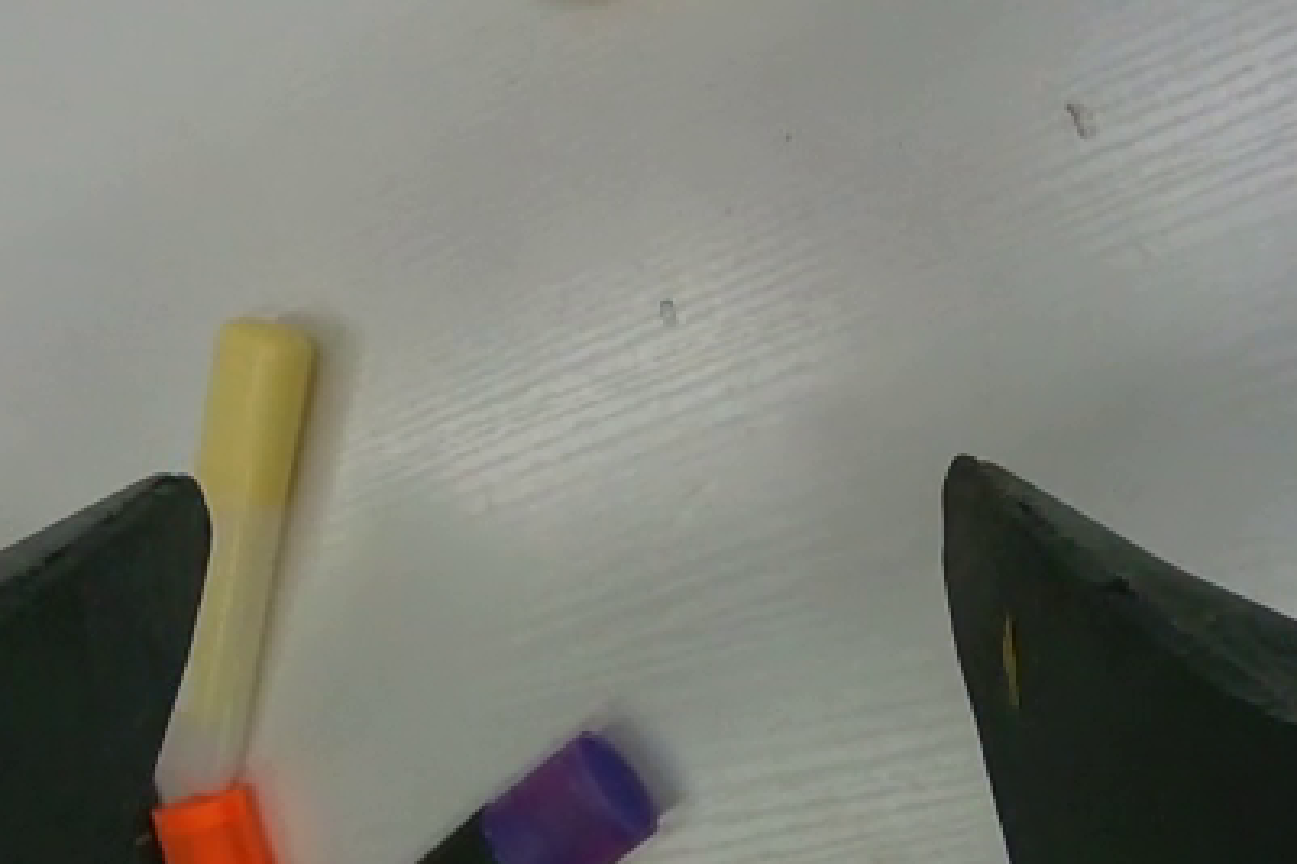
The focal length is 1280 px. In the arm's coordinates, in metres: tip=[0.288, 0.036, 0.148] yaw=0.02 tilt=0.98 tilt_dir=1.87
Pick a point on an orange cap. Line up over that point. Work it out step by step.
Orange cap: pixel (215, 855)
Going straight down, the gripper lands at: (826, 452)
Offset right in the image ≈ -0.150 m
Offset up in the image ≈ -0.097 m
Image right, in the arm's axes = (cos(yaw), sin(yaw)) = (cos(0.02), sin(0.02)) = (1.000, 0.020)
Image up, in the arm's axes = (-sin(yaw), cos(yaw)) = (-0.020, 1.000)
Move = offset right × image right + offset up × image up = -0.150 × (1.000, 0.020) + (-0.097) × (-0.020, 1.000) = (-0.148, -0.100) m
New position = tip + move = (0.288, 0.036) + (-0.148, -0.100) = (0.140, -0.064) m
Length of the move = √((-0.148)² + (-0.100)²) = 0.179 m
Lined up to begin with (within 0.02 m)? 0.179 ≥ 0.02, so no
